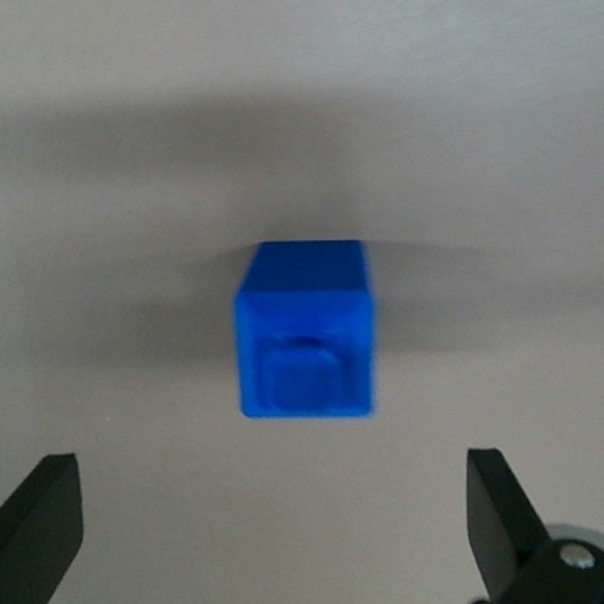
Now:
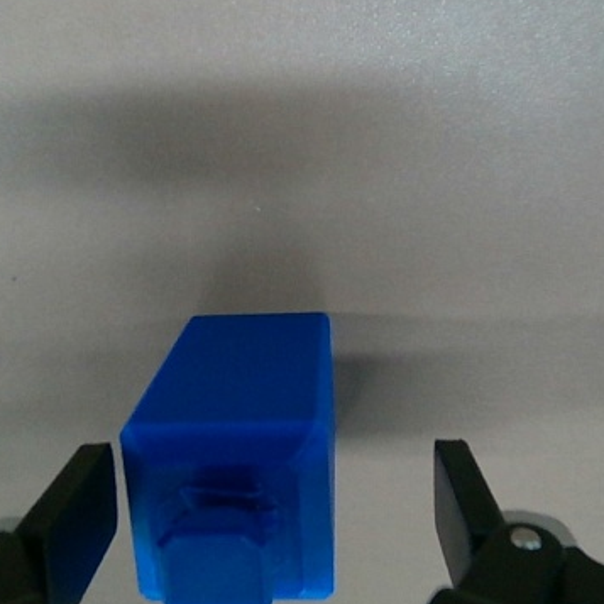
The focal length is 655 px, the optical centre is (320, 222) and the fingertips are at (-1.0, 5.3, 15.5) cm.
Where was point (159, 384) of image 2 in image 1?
[254, 273]
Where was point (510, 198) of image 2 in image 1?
[496, 159]
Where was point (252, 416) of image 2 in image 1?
[322, 289]
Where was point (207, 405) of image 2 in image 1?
[289, 284]
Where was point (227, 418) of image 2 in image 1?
[305, 290]
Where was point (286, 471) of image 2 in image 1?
[347, 322]
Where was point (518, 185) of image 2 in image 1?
[502, 148]
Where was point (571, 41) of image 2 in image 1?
[542, 43]
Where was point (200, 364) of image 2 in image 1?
[276, 266]
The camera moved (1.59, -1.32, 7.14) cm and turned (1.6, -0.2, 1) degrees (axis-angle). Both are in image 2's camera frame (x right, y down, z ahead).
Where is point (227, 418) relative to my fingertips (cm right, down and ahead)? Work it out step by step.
In image 1: (305, 290)
Lens distortion: small
Corrected for the turn = (305, 290) rotated by (-1.6, 0.2, -1) degrees = (309, 309)
Disparity in y = 309 - 418 = -109 px
Pixels from centre = 309 - 222 = 87 px
Depth = (focal length * move down - pixels from centre * move ahead) / disparity = (655 * (-1.32) - 87 * 7.14) / (-109) = (-864.6 - 621.18) / (-109) = -1485.78 / (-109) = 13.6 cm
Right of the camera = (x - centre x) * depth / focal length = (227 - 320) * 13.6 / 655 = -1.9 cm
Down from the camera = (y - centre y) * depth / focal length = (418 - 222) * 13.6 / 655 = 4.1 cm
Offset = (right, down, depth) - fingertips = (-1.9, 4.1, 13.6) - (-1.0, 5.3, 15.5) = (-0.9, -1.2, -1.9) cm
Between the fingers? maybe
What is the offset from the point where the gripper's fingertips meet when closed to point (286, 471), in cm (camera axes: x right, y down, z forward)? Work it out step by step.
In image 1: (347, 322)
Lens distortion: small
Corrected for the turn = (347, 322) rotated by (-1.6, 0.2, -1) degrees = (351, 340)
Disparity in y = 340 - 471 = -131 px
Pixels from centre = 340 - 222 = 118 px
Depth = (focal length * move down - pixels from centre * move ahead) / disparity = (655 * (-1.32) - 118 * 7.14) / (-131) = (-864.6 - 842.52) / (-131) = -1707.12 / (-131) = 13.0 cm
Right of the camera = (x - centre x) * depth / focal length = (286 - 320) * 13.0 / 655 = -0.7 cm
Down from the camera = (y - centre y) * depth / focal length = (471 - 222) * 13.0 / 655 = 4.9 cm
Offset = (right, down, depth) - fingertips = (-0.7, 4.9, 13.0) - (-1.0, 5.3, 15.5) = (0.3, -0.4, -2.5) cm
Between the fingers? yes
